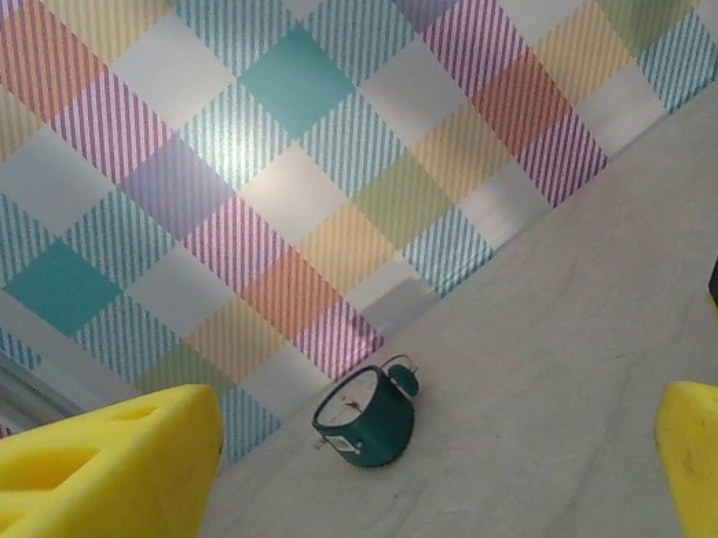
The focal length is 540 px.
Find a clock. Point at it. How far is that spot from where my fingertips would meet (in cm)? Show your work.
Where the fingertips would meet: pixel (437, 414), depth: about 9.3 cm
Clock: pixel (365, 417), depth: about 47.3 cm
Forward = object depth - fingertip depth = 47.3 - 9.3 = 38.0 cm
Right of the fingertips: about -6.0 cm
Down from the fingertips: about 14.7 cm
Distance = sqrt(forward^2 + right^2 + down^2) = sqrt(38.0^2 + (-6.0)^2 + 14.7^2) = 41.2 cm
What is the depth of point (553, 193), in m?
0.647
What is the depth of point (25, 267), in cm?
58.4
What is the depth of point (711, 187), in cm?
48.5
